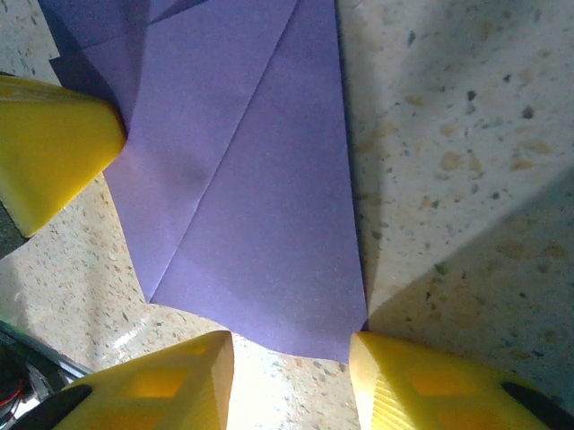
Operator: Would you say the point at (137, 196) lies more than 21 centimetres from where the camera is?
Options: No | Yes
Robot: No
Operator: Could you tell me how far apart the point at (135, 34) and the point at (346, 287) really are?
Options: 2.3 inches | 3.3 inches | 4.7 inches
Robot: 3.3 inches
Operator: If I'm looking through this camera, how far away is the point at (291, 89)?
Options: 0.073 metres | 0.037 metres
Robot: 0.073 metres
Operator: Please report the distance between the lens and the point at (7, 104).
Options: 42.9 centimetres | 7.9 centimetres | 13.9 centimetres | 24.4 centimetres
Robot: 7.9 centimetres
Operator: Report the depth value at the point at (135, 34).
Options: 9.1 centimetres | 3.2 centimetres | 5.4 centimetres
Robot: 9.1 centimetres
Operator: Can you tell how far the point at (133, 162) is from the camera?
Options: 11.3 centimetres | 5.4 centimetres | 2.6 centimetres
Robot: 11.3 centimetres
